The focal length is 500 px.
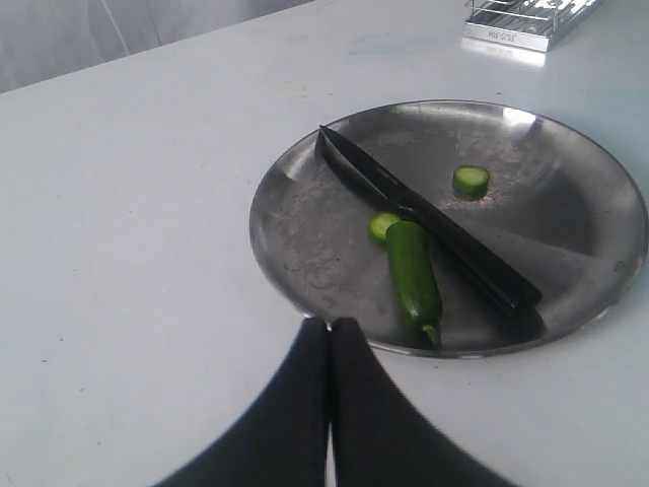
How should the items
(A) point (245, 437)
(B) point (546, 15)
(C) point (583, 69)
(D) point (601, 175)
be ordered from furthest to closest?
1. (B) point (546, 15)
2. (C) point (583, 69)
3. (D) point (601, 175)
4. (A) point (245, 437)

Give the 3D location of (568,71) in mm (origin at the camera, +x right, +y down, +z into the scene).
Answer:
(235, -143, 484)

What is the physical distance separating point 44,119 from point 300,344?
540 mm

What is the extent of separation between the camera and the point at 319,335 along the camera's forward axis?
105 mm

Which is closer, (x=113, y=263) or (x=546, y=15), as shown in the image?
(x=113, y=263)

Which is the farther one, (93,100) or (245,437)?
(93,100)

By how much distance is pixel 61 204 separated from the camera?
15.86 inches

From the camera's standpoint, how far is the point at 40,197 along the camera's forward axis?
415 millimetres

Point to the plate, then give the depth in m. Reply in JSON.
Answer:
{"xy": [305, 245], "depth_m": 0.328}

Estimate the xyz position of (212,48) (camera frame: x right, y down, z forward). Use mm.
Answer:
(-142, -222, 645)

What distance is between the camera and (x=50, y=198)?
1.350 ft

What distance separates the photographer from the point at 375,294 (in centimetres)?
29.1

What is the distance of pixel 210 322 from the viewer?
29.2 centimetres

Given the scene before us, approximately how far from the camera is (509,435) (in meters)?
0.224

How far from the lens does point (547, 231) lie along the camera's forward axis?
311 mm

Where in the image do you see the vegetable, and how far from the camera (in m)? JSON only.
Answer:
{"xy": [415, 272], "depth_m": 0.280}

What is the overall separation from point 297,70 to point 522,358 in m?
0.406

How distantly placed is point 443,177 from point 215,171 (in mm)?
184

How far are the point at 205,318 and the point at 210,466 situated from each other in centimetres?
23.9
